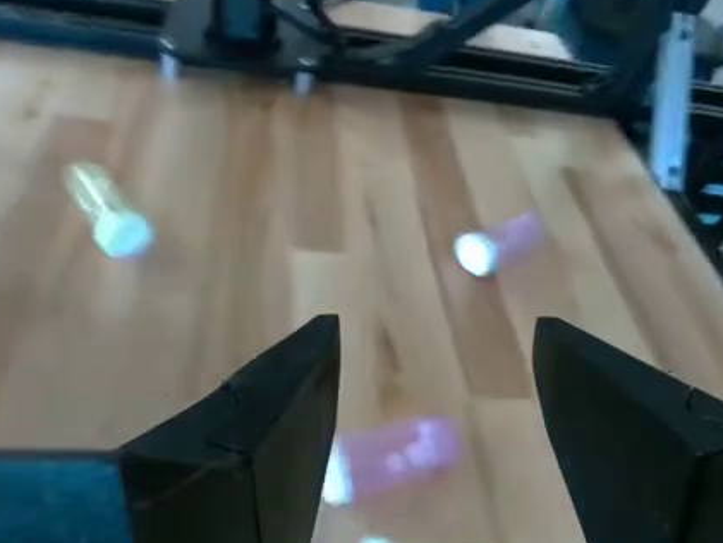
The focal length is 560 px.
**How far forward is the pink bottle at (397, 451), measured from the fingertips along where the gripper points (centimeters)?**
Approximately 10.9 cm

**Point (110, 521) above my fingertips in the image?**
No

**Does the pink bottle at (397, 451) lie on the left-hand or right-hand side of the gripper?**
Left

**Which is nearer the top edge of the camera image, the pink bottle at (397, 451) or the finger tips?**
The finger tips

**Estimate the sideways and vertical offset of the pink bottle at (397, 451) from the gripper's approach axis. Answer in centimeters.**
Left: 1.0 cm, down: 11.8 cm

